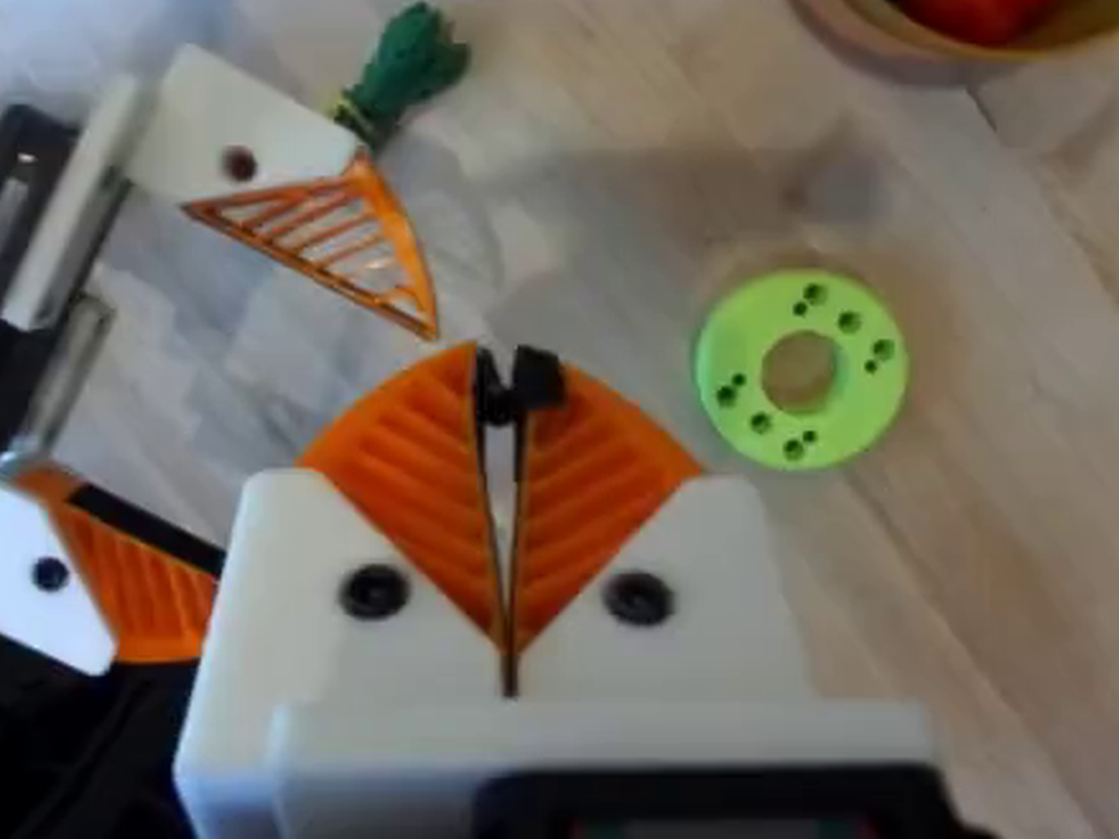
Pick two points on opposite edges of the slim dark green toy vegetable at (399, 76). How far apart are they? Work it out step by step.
True size ≈ 2.9 cm
Edges: (373, 51), (424, 101)
Size in the image = √((424 - 373)² + (101 - 51)²) = 71 px
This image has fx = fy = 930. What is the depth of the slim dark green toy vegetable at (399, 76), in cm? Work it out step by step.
Distance from the camera = focal length × true size / size in the image = 930 × 2.9 / 71 = 38.0 cm
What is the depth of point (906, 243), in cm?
41.5
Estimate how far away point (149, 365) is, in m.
0.443
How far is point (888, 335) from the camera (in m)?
0.402
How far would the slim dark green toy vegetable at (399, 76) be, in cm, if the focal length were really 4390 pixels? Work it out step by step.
Distance from the camera = focal length × true size / size in the image = 4390 × 2.9 / 71 = 179.3 cm
